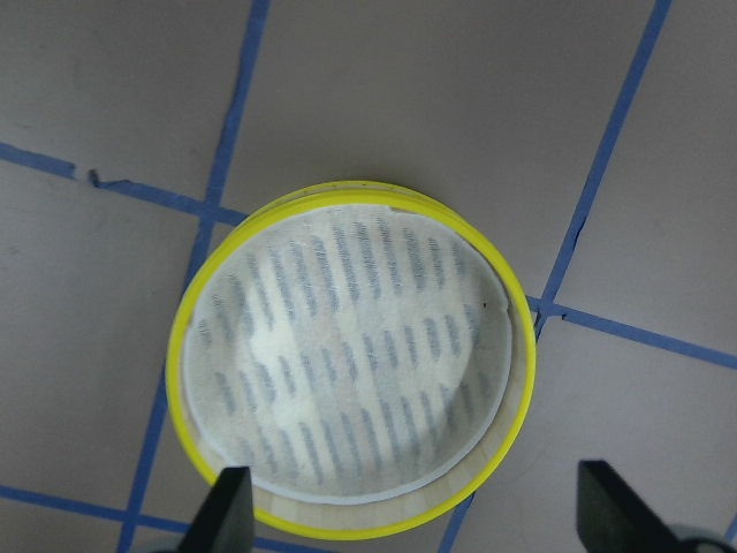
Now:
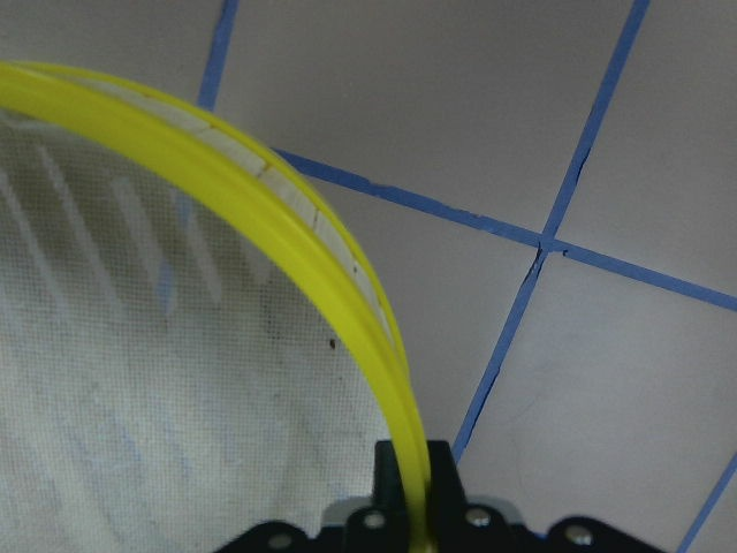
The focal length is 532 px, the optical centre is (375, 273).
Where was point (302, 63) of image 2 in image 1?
[306, 143]
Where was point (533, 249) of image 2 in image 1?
[534, 314]
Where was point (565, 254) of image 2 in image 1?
[564, 317]
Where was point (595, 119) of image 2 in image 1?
[590, 189]
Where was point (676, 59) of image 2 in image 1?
[667, 132]
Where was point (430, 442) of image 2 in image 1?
on the gripper
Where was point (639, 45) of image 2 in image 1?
[631, 120]
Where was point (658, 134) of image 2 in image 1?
[651, 202]
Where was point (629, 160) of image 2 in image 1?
[624, 228]
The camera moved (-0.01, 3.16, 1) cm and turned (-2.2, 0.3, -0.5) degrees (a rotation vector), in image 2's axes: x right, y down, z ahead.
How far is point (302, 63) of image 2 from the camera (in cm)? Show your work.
Match in image 1: (306, 143)
Lens distortion: small
With the camera's turn undone = (306, 143) rotated by (2.2, -0.3, 0.5) degrees = (304, 120)
Disparity in y = 120 - 63 = 57 px
Pixels from centre = 120 - 273 = -153 px
Depth = (focal length * move down - pixels from centre * move ahead) / disparity = (532 * 3.16 - (-153) * 1) / 57 = (1681.12 - (-153)) / 57 = 1834.12 / 57 = 32.2 cm
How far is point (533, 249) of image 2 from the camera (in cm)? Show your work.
Match in image 1: (534, 314)
Lens distortion: small
With the camera's turn undone = (534, 314) rotated by (2.2, -0.3, 0.5) degrees = (530, 295)
Disparity in y = 295 - 249 = 46 px
Pixels from centre = 295 - 273 = 22 px
Depth = (focal length * move down - pixels from centre * move ahead) / disparity = (532 * 3.16 - 22 * 1) / 46 = (1681.12 - 22) / 46 = 1659.12 / 46 = 36.1 cm
